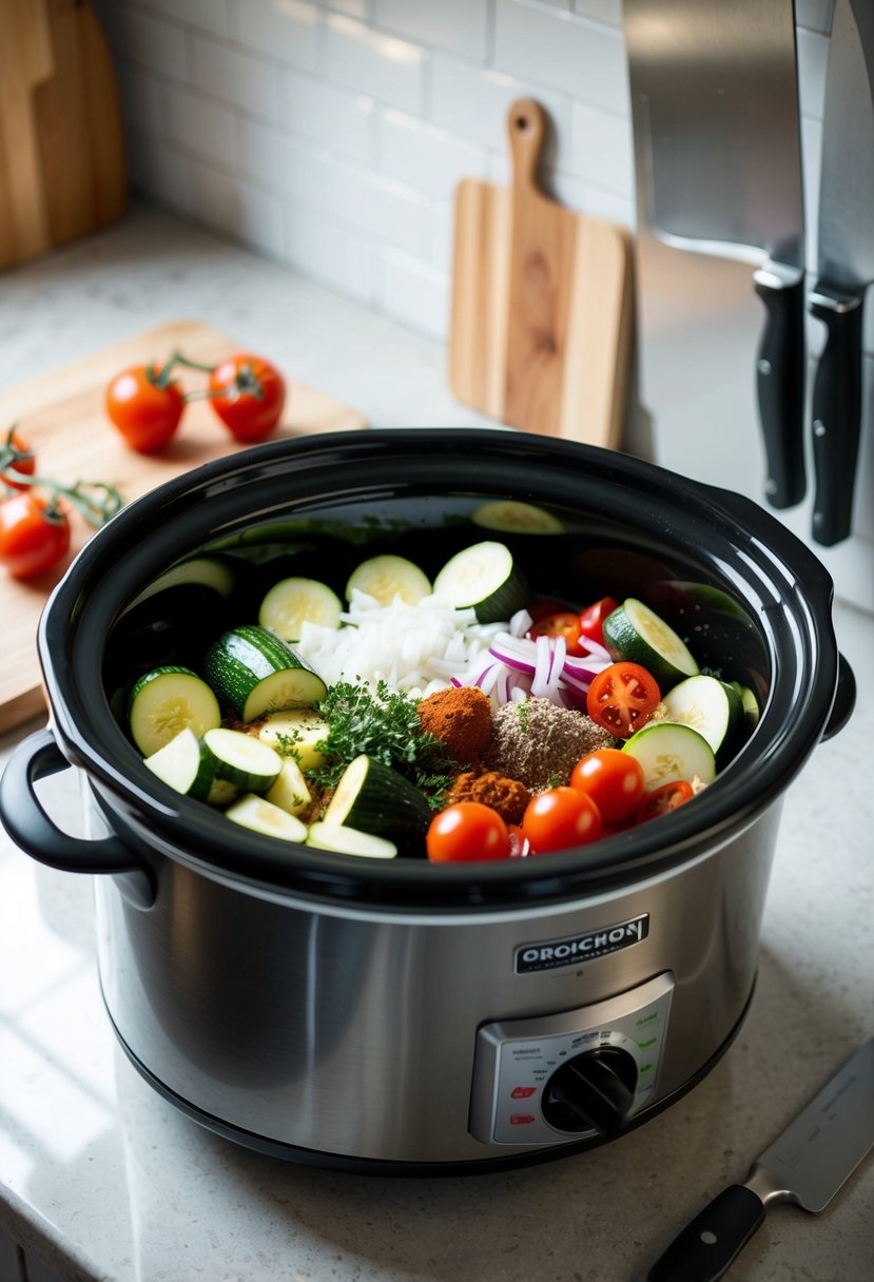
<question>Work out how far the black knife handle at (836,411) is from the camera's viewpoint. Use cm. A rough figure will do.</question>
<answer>approx. 110 cm</answer>
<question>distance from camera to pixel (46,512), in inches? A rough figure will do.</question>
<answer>approx. 46 in</answer>
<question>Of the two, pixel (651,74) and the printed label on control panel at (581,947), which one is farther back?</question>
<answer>pixel (651,74)</answer>
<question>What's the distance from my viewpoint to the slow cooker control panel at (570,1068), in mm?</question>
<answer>approx. 849 mm</answer>
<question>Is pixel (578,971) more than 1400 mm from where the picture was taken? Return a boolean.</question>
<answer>false</answer>
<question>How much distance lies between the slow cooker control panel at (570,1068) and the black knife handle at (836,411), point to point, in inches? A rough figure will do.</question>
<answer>approx. 16 in</answer>
